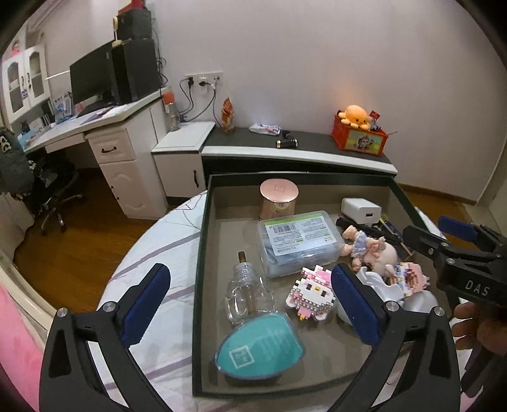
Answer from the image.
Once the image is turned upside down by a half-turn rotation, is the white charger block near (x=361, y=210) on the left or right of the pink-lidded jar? left
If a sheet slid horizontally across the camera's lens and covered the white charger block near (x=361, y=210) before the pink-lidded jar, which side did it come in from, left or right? right
